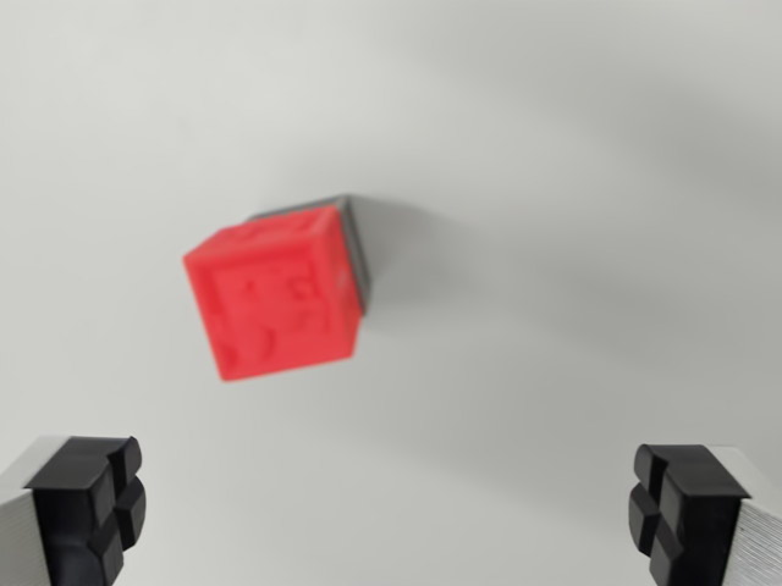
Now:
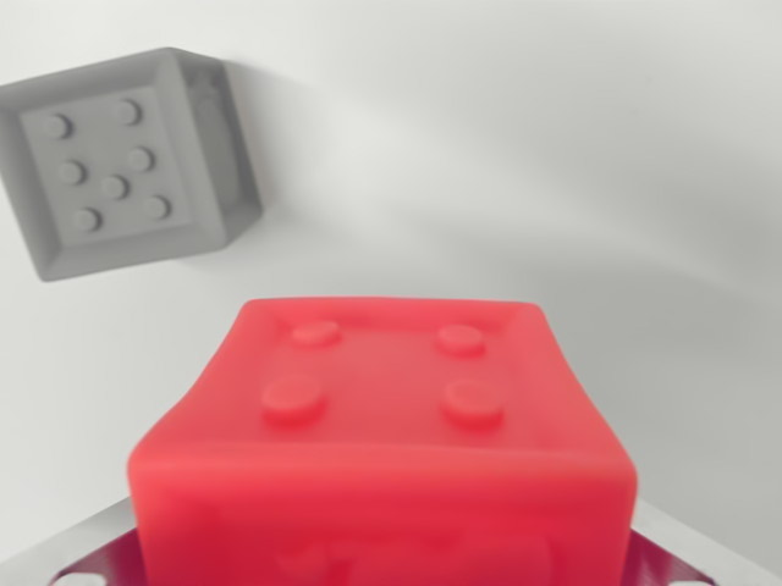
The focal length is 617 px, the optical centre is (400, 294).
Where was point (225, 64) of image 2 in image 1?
[352, 199]
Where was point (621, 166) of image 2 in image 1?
[604, 249]
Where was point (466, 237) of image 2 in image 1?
[504, 296]
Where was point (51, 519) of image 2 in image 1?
[227, 488]
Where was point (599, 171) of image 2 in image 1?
[590, 252]
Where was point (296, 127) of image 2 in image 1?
[395, 231]
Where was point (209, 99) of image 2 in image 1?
[349, 223]
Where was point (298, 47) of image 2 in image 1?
[397, 183]
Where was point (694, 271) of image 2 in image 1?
[656, 314]
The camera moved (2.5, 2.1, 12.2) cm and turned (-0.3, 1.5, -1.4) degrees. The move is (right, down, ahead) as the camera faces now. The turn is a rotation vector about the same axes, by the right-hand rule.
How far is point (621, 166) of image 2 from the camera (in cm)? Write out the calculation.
Same point in image 1: (604, 249)
Lens distortion: small
With the camera's turn undone = (604, 249) rotated by (0.3, -1.5, 1.4) degrees = (587, 251)
Shift in y = 251 − 166 = 85 px
Pixels from centre = 251 − 294 = -43 px
Depth = (focal length × move down − pixels from centre × move ahead) / shift = (617 × 2.1 − (-43) × 12.2) / 85 = (1295.7 − (-524.6)) / 85 = 1820.3 / 85 = 21.4 cm
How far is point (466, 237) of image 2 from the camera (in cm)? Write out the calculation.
Same point in image 1: (504, 296)
Lens distortion: small
With the camera's turn undone = (504, 296) rotated by (0.3, -1.5, 1.4) degrees = (487, 295)
Shift in y = 295 − 237 = 58 px
Pixels from centre = 295 − 294 = 1 px
Depth = (focal length × move down − pixels from centre × move ahead) / shift = (617 × 2.1 − 1 × 12.2) / 58 = (1295.7 − 12.2) / 58 = 1283.5 / 58 = 22.1 cm
